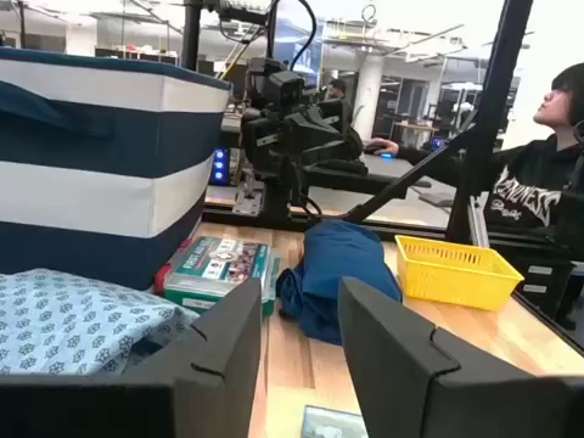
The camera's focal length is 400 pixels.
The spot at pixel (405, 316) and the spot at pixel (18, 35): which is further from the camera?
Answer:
For the spot at pixel (405, 316) versus the spot at pixel (18, 35), the deeper object is the spot at pixel (18, 35).
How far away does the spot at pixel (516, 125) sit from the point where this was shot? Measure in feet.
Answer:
The spot at pixel (516, 125) has a depth from the camera of 12.6 ft.
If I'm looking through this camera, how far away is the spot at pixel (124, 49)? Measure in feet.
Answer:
The camera's distance to the spot at pixel (124, 49) comes out to 14.1 ft.
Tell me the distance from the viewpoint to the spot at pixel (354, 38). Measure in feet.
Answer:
From the viewpoint of this photo, the spot at pixel (354, 38) is 14.4 ft away.
